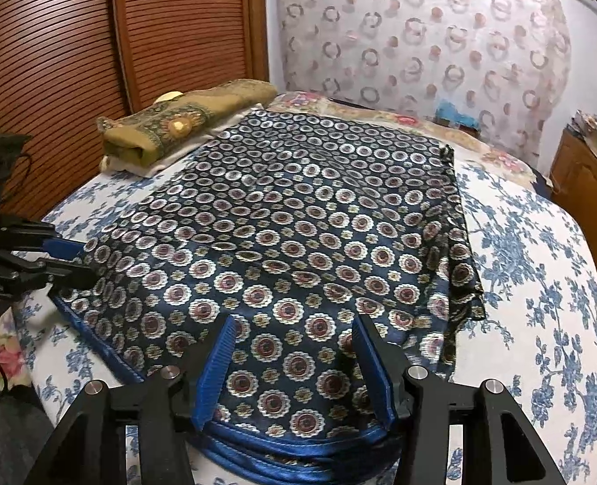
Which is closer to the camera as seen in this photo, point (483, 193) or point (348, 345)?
point (348, 345)

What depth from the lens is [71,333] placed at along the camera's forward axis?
0.141 metres

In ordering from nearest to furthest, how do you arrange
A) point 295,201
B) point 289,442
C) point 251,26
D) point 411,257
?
point 289,442, point 411,257, point 295,201, point 251,26

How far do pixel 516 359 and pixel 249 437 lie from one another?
16.2 cm

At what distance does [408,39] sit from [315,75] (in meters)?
0.827

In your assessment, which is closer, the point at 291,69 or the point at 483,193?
the point at 483,193

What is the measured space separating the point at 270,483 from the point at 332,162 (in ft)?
0.804

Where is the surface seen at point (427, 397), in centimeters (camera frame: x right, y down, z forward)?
(3.6, 4.3, 6.1)

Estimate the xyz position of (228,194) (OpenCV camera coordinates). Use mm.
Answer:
(-60, -42, 229)

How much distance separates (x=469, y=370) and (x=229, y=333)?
0.430ft

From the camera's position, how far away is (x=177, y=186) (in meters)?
0.235

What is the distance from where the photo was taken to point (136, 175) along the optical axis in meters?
0.301

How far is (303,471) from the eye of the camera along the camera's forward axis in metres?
0.086

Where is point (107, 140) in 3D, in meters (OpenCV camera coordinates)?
(-0.259, -0.141, 0.288)

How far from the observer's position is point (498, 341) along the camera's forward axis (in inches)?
5.17

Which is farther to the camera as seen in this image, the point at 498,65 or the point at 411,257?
the point at 498,65

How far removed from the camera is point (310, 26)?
1.657 metres

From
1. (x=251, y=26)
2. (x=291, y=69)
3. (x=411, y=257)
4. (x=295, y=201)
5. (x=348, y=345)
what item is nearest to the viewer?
(x=348, y=345)

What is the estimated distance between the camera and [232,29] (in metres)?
1.021

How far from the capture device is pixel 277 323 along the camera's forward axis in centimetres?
12.9

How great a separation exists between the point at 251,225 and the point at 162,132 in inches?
7.90

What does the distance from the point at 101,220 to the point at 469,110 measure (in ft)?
7.007

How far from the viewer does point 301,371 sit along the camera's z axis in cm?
11.7
